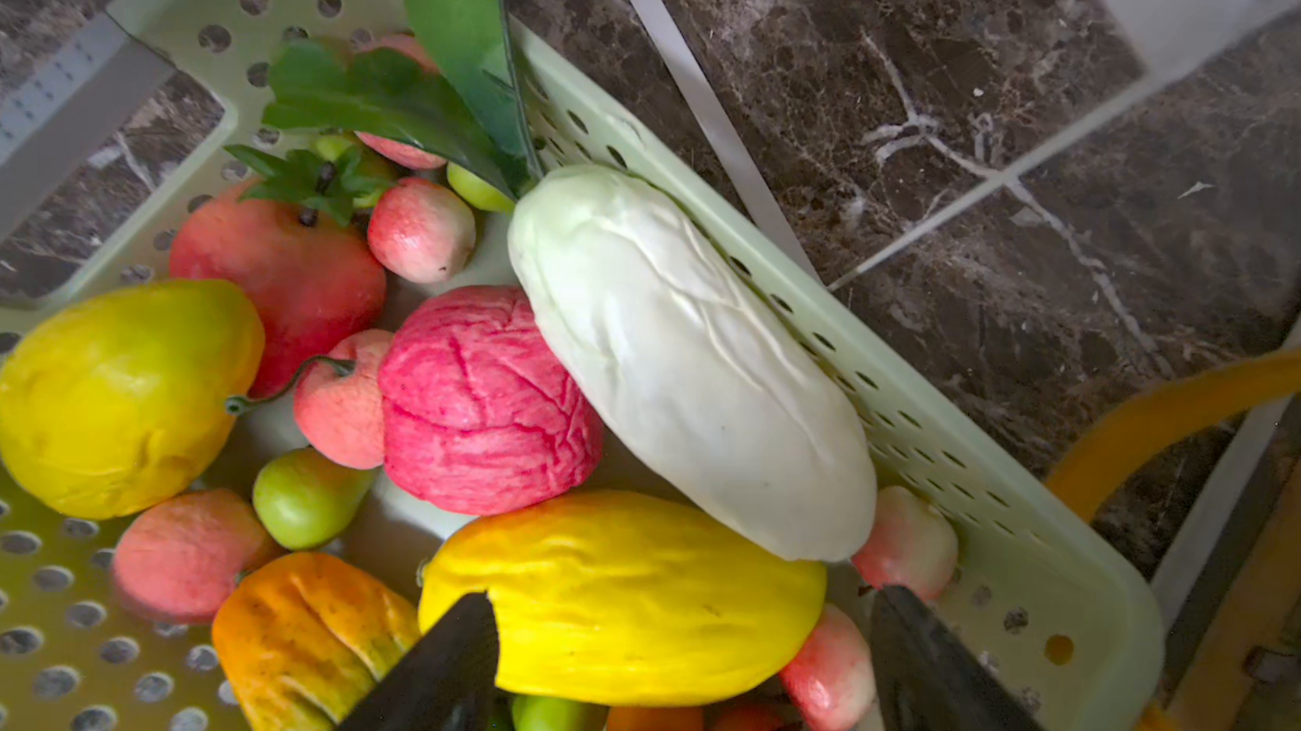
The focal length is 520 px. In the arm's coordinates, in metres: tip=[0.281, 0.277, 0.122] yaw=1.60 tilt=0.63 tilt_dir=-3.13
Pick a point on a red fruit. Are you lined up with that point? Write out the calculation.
Red fruit: at (309, 274)
Going straight down, the gripper lands at: (677, 539)
Gap right in the picture ≈ -0.115 m
Gap up in the picture ≈ 0.075 m
Picture right, in the arm's axes = (cos(yaw), sin(yaw)) = (cos(1.60), sin(1.60)) = (-0.029, 1.000)
Picture up, in the arm's axes = (-sin(yaw), cos(yaw)) = (-1.000, -0.029)
Move = gap right × picture right + gap up × picture up = -0.115 × (-0.029, 1.000) + 0.075 × (-1.000, -0.029) = (-0.072, -0.117) m
Target = tip + move = (0.281, 0.277) + (-0.072, -0.117) = (0.209, 0.160) m
Distance to move = √((-0.072)² + (-0.117)²) = 0.137 m
Lined up (within 0.02 m)? 0.137 ≥ 0.02, so no
